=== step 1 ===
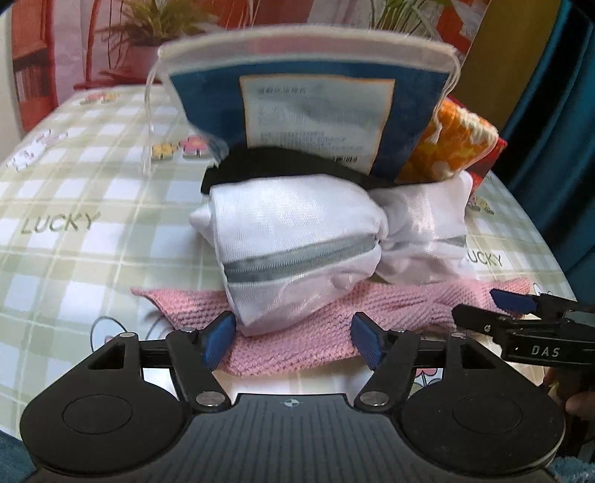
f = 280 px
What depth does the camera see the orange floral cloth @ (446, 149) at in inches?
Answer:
6.7 inches.
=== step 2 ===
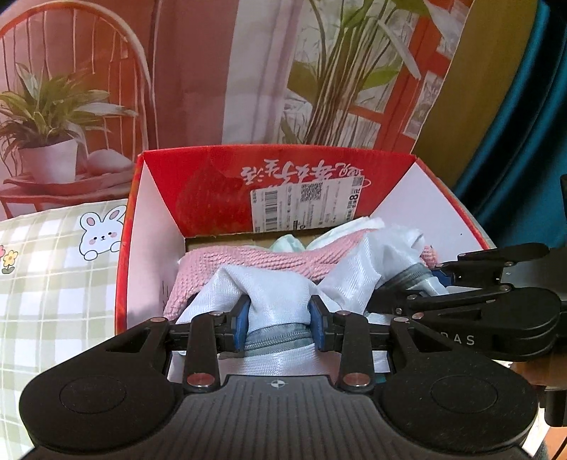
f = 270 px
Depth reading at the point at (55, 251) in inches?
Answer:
9.9 inches.
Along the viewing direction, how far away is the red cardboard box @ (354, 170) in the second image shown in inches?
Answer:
10.6 inches.
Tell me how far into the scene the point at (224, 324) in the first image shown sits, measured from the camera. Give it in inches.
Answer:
4.6 inches.
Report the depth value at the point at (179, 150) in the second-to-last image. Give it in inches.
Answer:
11.2 inches.
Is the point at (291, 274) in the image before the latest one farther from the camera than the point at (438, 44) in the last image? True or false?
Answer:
False.
